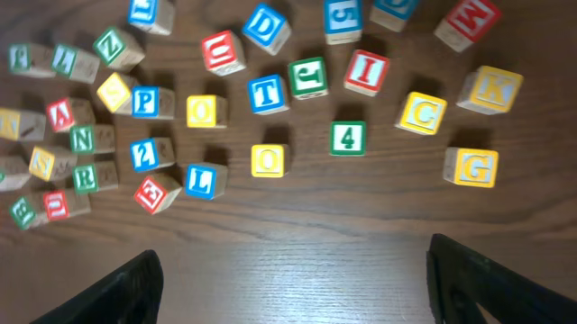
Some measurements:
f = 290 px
- Would the tool's pointing direction hit within 1 in of the cube at (347, 130)? Answer yes or no.
- No.
- In this camera frame, is the wooden block at (29, 55) above or below where the gripper is pointing, i.e. should it move up or down? Reply in plain English.
- Go up.
- How far is the wooden block at (29, 55) laterally from where the fingertips are? Reply in plain English.
- It's 11.2 in to the left.
- Robot, how far forward along the gripper's axis is the wooden block at (29, 55) from your fingertips? Reply in plain English.
- 10.4 in from the fingertips.
- From the tips of the fingers, how far forward along the approach axis is the cube at (347, 130)? Reply in plain English.
- Something like 6.8 in.
